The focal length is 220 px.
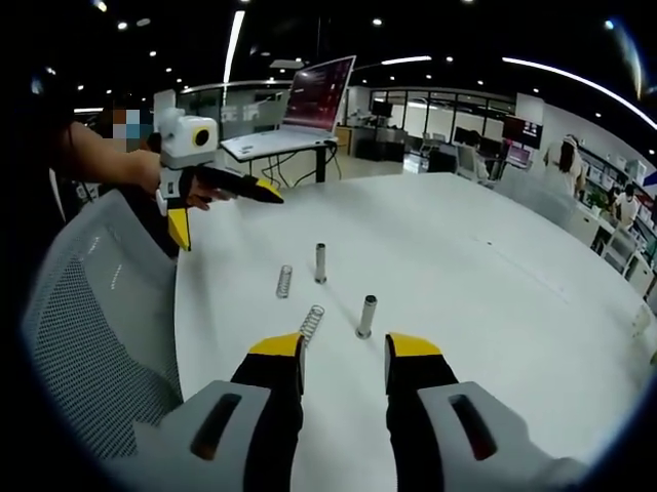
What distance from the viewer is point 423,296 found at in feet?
0.907

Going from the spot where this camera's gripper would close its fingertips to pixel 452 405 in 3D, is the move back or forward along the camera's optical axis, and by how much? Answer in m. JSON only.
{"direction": "back", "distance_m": 0.077}

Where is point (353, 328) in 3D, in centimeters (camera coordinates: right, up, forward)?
(1.8, -9.7, 23.2)

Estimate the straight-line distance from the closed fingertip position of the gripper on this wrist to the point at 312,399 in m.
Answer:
0.089

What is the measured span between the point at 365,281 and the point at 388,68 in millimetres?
6241

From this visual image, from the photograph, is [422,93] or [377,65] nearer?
[377,65]

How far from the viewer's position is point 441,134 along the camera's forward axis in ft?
15.910

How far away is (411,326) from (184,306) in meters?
0.290

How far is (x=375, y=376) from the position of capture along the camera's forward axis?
0.591 ft

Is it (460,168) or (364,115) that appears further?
(364,115)

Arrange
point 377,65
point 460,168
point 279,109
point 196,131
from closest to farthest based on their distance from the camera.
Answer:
point 196,131 → point 460,168 → point 377,65 → point 279,109

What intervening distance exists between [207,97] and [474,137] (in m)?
5.810

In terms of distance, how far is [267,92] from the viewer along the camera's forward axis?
442.4 cm

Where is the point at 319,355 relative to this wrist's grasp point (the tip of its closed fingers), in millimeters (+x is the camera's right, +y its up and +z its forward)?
(-22, -52, 74)

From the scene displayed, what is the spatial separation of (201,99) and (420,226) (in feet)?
20.138

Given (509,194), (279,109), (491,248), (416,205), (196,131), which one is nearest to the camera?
(196,131)

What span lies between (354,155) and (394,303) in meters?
5.103

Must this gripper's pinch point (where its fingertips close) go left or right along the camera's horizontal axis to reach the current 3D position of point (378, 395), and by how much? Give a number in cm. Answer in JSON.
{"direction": "right", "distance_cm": 3.3}

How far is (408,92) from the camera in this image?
16.158ft

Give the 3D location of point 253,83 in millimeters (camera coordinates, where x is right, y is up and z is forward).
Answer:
(-2147, 4054, 4152)

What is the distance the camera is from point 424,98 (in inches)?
187.07

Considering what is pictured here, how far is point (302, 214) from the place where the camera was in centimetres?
47.2

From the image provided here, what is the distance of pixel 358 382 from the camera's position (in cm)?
17.5

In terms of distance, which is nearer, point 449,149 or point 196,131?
point 196,131

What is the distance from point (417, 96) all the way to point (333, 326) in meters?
6.632

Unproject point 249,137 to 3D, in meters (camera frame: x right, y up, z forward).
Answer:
(-0.277, 0.332, 0.594)

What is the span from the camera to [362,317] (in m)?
0.207
